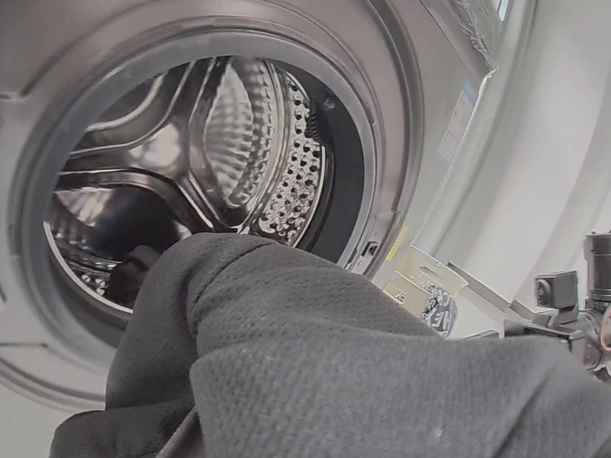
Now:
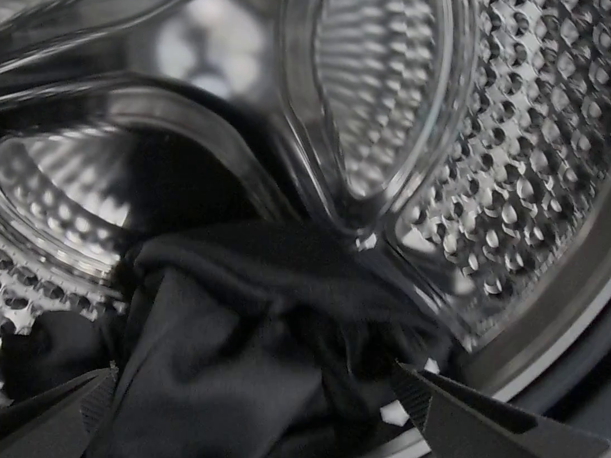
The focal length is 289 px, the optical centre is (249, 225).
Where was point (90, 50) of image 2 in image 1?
[102, 153]
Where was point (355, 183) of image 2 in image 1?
[231, 202]
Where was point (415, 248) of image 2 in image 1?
[266, 232]
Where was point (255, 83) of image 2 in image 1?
[175, 164]
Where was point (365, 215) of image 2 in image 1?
[239, 217]
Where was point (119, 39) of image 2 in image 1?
[116, 149]
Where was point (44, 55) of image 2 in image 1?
[77, 154]
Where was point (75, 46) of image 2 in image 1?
[95, 151]
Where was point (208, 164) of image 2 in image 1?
[155, 199]
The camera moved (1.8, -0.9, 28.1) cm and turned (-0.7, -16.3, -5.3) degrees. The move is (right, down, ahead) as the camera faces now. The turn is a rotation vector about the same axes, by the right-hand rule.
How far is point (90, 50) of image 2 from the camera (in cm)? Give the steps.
Same point in image 1: (102, 153)
Lens distortion: too large to triangulate
Estimated depth: about 16.2 cm
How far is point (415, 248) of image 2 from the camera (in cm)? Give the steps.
Same point in image 1: (266, 232)
Lens distortion: too large to triangulate
Estimated depth: about 28.3 cm
